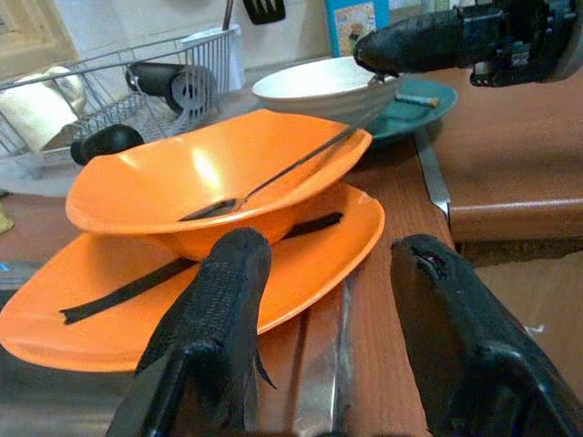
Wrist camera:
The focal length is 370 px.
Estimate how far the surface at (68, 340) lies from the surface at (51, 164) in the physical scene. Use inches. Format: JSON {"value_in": 13.1}
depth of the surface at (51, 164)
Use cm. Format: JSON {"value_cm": 43.7}
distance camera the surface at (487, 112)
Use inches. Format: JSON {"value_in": 15.6}
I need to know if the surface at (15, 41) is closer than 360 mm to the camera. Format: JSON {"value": false}
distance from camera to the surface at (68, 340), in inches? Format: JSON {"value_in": 7.3}
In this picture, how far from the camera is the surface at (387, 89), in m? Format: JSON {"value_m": 0.328}
